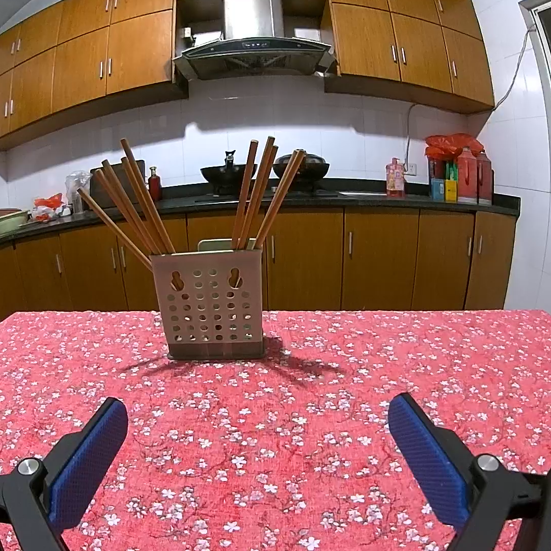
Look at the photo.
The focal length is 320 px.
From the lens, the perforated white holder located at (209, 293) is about 365 mm away.
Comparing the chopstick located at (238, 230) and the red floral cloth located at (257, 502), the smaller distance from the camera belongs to the red floral cloth.
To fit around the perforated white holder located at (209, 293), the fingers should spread 126 mm.
